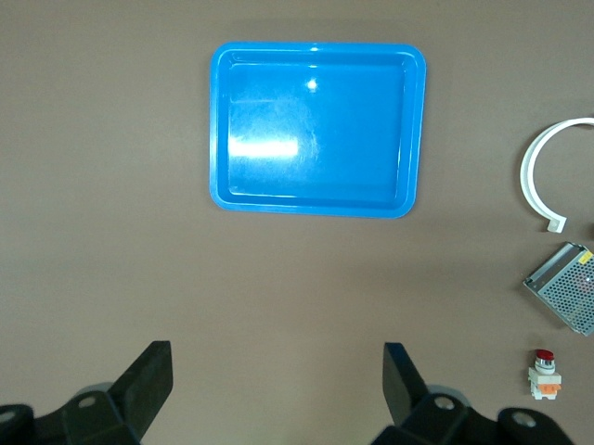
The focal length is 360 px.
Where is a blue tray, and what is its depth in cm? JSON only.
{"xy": [316, 120], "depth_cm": 58.8}
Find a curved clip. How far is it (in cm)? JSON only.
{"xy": [526, 171], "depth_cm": 56.0}
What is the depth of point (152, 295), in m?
0.66
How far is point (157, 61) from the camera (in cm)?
59.3
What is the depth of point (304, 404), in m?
0.67
